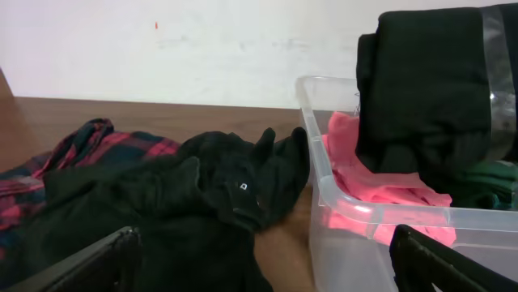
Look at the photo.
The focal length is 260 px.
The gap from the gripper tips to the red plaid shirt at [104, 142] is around 13.5 inches.
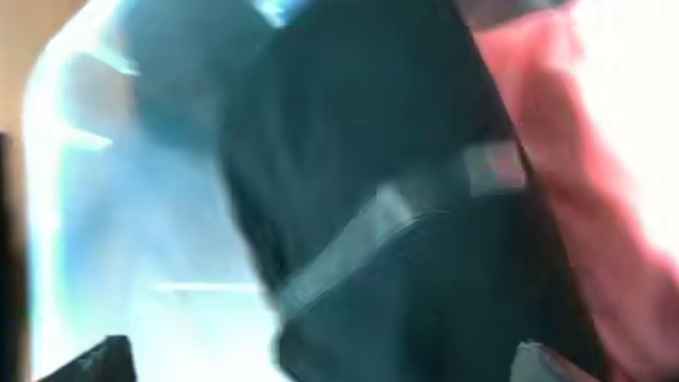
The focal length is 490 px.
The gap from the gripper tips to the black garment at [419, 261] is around 1.9 inches.
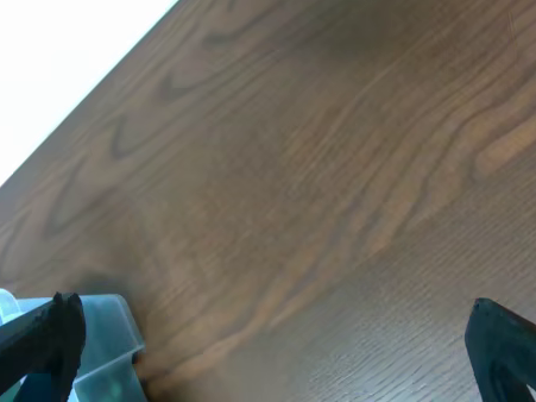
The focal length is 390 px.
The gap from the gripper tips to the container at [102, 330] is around 13.2 inches.
